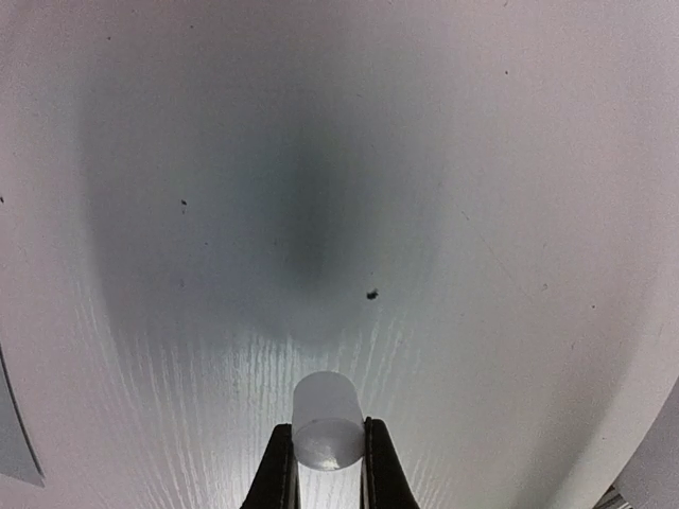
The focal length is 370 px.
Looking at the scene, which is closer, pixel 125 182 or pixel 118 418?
pixel 125 182

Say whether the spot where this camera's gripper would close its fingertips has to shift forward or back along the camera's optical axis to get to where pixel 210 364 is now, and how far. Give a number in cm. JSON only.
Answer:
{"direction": "forward", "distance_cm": 2.1}

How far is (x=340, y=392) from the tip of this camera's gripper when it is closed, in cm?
1.5

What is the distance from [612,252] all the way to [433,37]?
12.7 cm

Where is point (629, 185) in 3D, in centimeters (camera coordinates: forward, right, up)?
(12.7, 13.6, 3.2)

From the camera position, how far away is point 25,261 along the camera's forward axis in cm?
9.1

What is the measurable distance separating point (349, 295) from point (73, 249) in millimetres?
89

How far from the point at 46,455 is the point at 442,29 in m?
0.23

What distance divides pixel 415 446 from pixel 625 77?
191 mm

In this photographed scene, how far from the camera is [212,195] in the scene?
98 millimetres

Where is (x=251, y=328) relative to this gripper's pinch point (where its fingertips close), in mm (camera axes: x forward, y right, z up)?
(20, -25, 29)

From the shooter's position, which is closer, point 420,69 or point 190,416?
point 420,69

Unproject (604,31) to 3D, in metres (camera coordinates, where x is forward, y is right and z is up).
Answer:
(0.101, 0.112, 0.092)

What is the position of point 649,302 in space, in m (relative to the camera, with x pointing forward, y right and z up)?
(0.157, 0.187, -0.028)

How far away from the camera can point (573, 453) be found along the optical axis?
19.3cm

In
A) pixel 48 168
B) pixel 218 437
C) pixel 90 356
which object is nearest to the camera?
pixel 48 168

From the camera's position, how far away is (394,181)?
10.6cm

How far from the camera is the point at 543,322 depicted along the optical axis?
0.455ft

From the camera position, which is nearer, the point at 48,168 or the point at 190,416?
the point at 48,168

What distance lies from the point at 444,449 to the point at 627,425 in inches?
7.89

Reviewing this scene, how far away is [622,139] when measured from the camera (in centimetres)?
11.9

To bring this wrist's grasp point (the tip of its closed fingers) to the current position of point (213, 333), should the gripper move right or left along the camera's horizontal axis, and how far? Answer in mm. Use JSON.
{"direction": "left", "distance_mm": 37}

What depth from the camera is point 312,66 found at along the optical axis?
9.1 cm

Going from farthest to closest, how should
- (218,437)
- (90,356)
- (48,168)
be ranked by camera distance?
1. (218,437)
2. (90,356)
3. (48,168)

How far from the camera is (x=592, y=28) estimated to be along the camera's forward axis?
0.329ft

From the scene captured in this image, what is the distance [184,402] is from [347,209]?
89 millimetres

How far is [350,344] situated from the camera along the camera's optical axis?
0.399 feet
